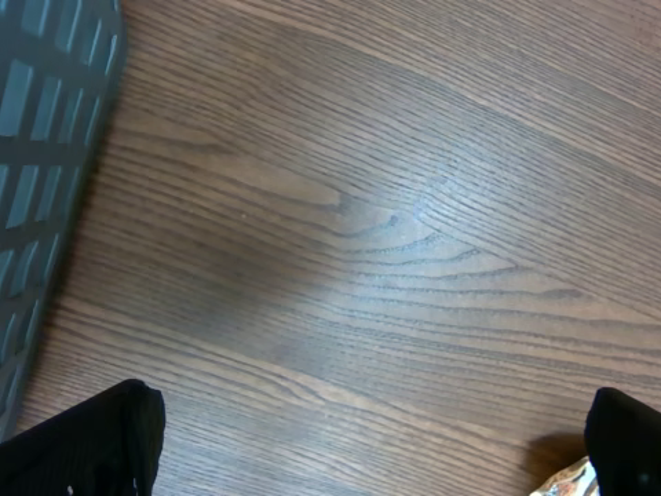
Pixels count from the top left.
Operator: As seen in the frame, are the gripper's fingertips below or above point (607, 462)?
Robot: Above.
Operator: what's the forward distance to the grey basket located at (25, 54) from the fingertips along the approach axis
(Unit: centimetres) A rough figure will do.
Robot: Approx. 9 cm.
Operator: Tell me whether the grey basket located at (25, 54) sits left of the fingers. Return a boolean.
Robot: true
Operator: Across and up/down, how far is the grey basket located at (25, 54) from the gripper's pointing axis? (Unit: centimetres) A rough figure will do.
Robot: Left 12 cm; up 7 cm.
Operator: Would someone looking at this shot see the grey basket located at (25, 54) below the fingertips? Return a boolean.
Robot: False.
